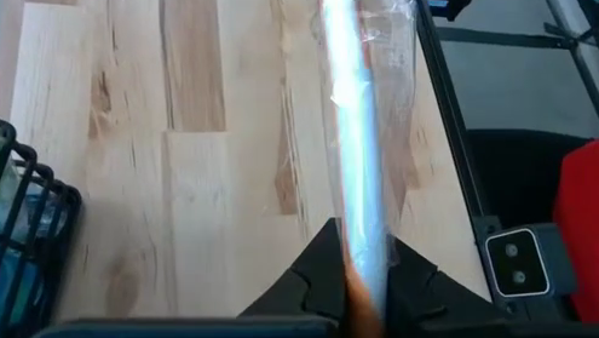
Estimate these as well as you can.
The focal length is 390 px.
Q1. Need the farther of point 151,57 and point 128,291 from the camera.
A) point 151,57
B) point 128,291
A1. A)

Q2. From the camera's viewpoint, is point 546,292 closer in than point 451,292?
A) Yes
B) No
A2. B)

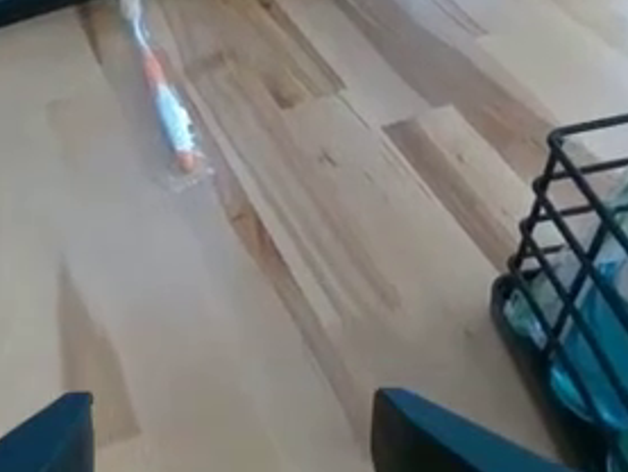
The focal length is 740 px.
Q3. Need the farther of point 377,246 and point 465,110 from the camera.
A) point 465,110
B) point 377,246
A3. A)

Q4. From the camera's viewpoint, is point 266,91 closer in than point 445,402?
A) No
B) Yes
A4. A)

